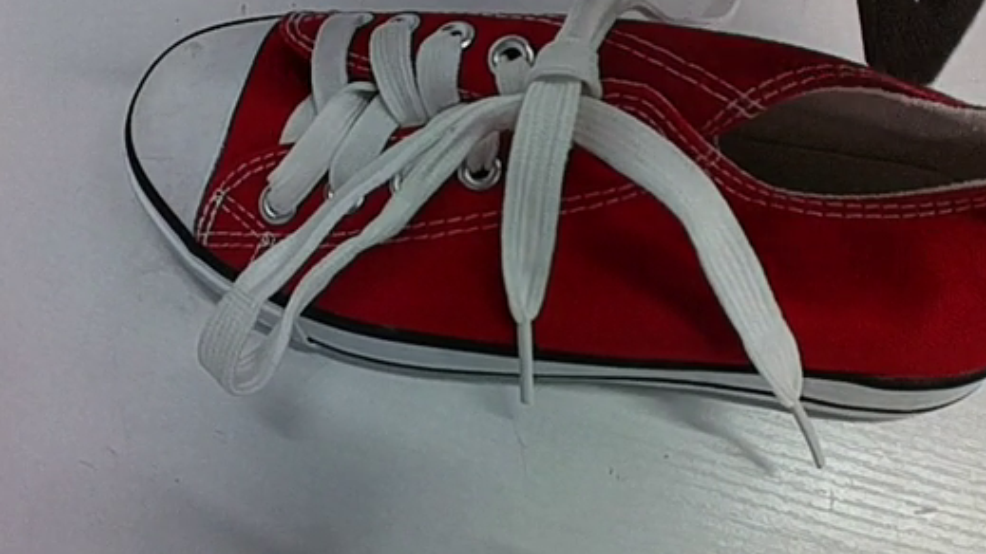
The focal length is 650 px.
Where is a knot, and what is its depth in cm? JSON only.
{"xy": [567, 57], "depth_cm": 11.7}
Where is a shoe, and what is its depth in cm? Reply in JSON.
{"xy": [462, 137], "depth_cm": 13.0}
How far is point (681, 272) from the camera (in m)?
0.127
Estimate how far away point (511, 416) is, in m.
0.157
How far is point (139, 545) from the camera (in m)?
0.158
